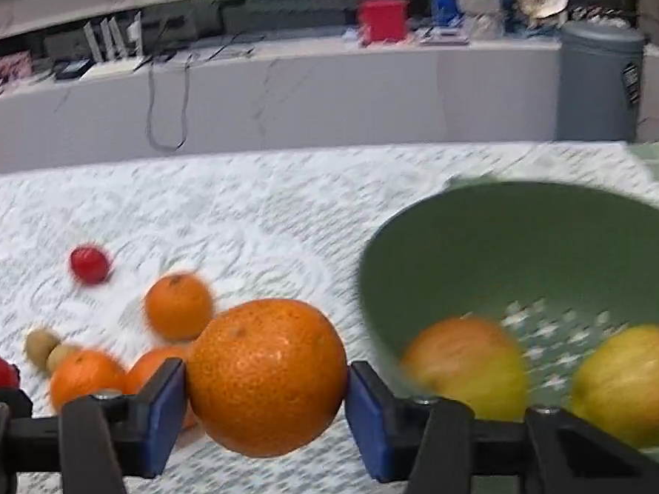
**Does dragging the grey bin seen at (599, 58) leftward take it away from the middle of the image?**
no

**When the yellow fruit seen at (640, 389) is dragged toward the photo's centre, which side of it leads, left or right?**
left

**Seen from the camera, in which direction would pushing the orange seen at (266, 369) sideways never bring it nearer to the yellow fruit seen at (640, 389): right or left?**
left

